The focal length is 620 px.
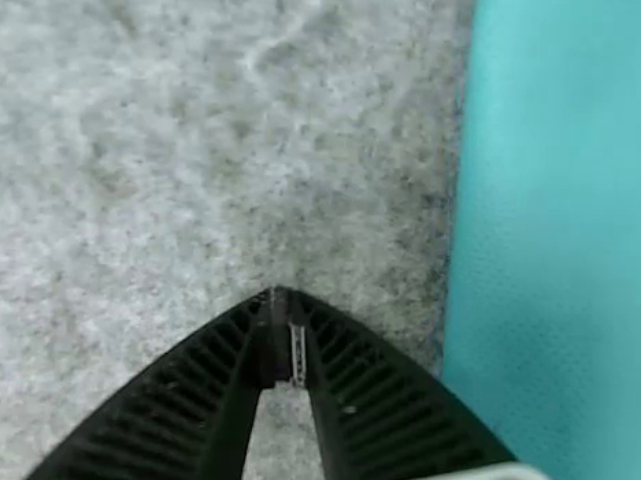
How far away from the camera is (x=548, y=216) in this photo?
11.9cm

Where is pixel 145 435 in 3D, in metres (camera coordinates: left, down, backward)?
(0.025, 0.027, -0.089)

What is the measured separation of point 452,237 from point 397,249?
0.011m

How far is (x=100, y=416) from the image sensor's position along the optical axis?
0.301 feet

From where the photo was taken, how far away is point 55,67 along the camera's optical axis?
108 millimetres

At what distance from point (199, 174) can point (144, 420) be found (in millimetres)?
45

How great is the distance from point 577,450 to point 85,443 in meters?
0.100

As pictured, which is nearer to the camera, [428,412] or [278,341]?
[428,412]

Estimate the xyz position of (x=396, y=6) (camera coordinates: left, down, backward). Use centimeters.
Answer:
(-1.4, -4.2, -10.9)

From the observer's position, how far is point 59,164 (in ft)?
0.370

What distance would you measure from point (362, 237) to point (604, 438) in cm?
6.9

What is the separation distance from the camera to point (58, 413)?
127 mm

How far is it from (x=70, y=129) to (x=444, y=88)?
0.068m

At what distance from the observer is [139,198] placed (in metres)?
0.116

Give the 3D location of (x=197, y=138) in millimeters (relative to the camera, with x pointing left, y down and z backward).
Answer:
(23, -19, -113)

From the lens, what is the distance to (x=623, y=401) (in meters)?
0.135

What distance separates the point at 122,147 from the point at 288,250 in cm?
3.6

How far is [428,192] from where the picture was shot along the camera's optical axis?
0.119 metres

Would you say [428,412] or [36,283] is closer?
[428,412]

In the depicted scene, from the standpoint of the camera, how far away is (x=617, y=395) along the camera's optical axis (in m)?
0.134
